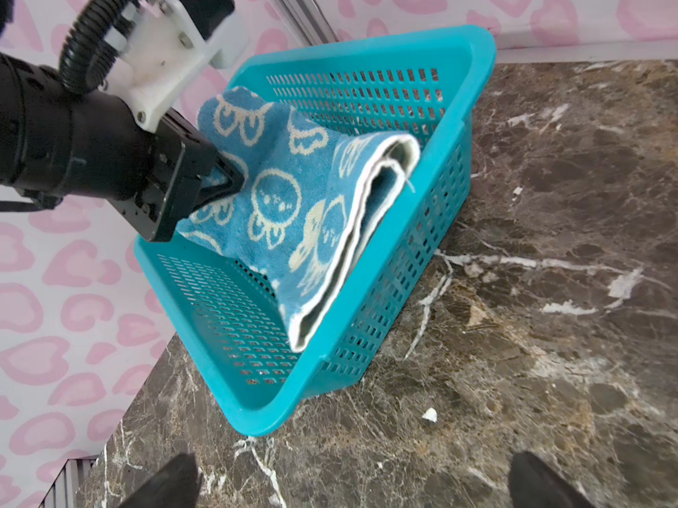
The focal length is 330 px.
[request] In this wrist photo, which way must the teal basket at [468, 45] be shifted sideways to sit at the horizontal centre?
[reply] left
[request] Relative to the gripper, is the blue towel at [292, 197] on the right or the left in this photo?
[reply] left
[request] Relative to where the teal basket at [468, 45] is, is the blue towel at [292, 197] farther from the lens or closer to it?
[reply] farther
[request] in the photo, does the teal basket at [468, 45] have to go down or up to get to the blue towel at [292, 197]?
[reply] down
